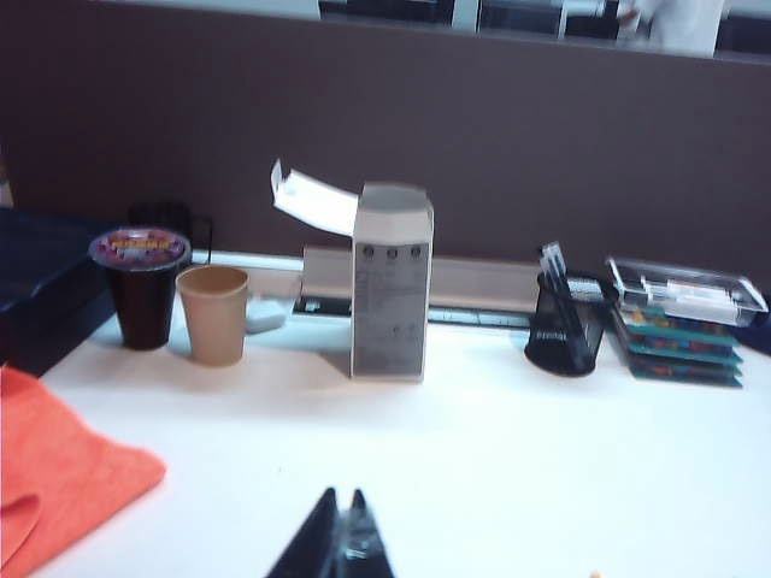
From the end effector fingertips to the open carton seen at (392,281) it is 44.7 cm.
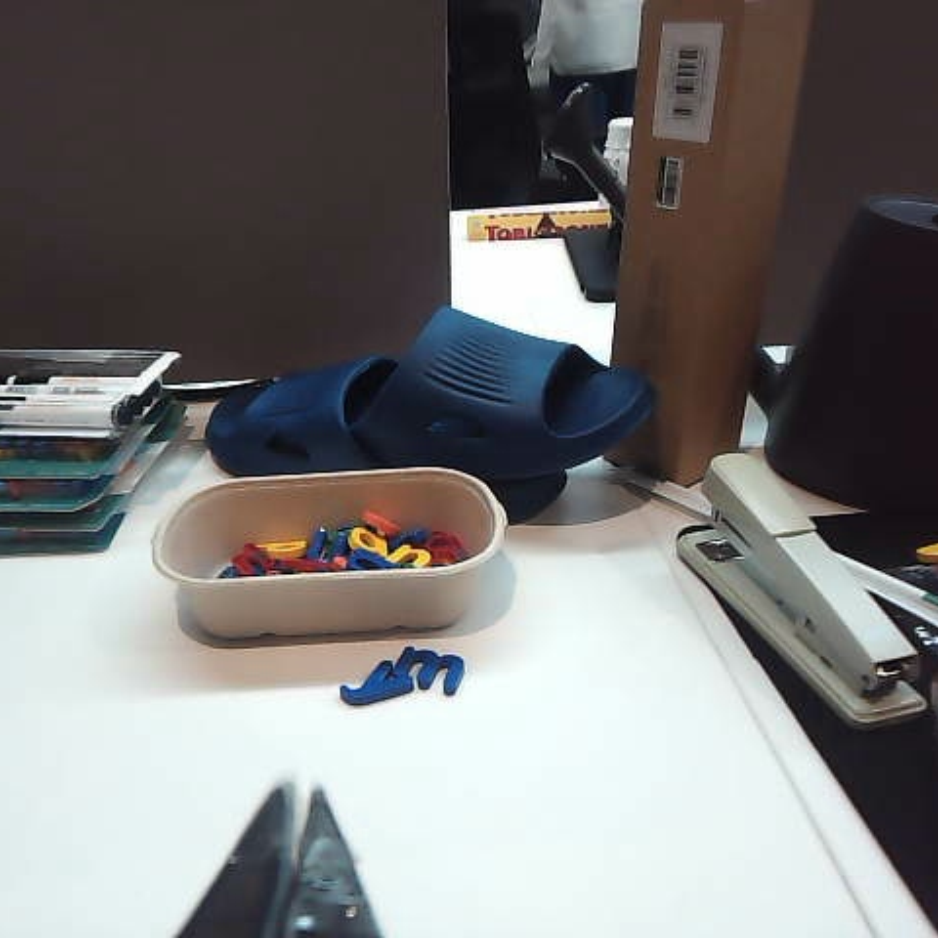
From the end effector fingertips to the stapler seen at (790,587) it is 40.2 cm.
